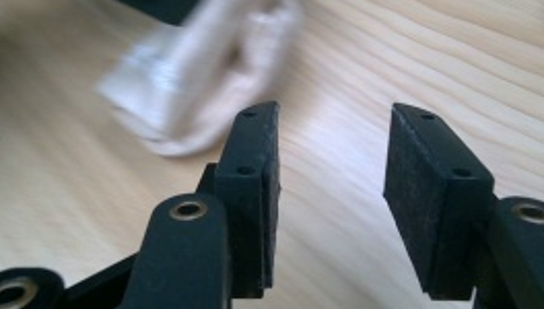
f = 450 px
can see the cloth = True
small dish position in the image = Not found
